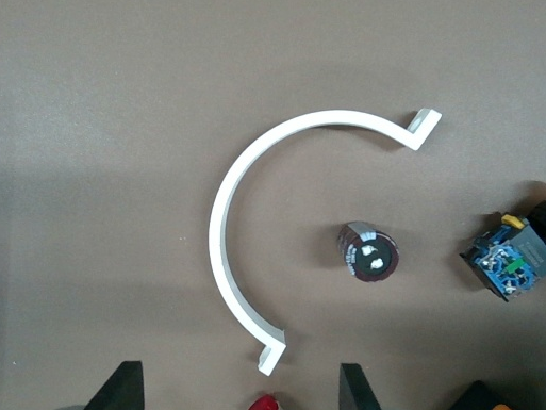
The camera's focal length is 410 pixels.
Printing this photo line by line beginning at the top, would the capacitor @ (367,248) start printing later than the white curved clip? yes
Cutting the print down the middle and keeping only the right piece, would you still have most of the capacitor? yes
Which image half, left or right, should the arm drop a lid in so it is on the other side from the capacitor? left
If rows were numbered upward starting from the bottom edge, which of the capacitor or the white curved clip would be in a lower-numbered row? the capacitor
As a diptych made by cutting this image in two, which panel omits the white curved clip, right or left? left
